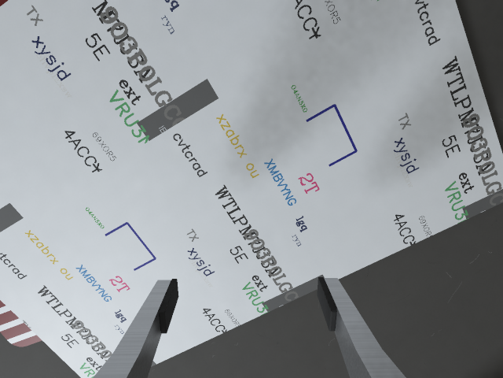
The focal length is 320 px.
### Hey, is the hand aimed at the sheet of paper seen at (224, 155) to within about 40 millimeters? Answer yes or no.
No

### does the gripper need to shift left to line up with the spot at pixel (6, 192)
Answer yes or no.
Yes

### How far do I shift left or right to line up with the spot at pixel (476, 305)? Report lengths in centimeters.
14.8 centimeters to the right

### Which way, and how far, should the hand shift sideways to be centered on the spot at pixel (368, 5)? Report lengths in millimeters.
55 millimeters to the right

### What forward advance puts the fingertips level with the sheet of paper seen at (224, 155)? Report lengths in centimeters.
About 3.7 centimeters

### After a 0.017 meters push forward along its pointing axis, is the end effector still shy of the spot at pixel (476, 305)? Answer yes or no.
Yes

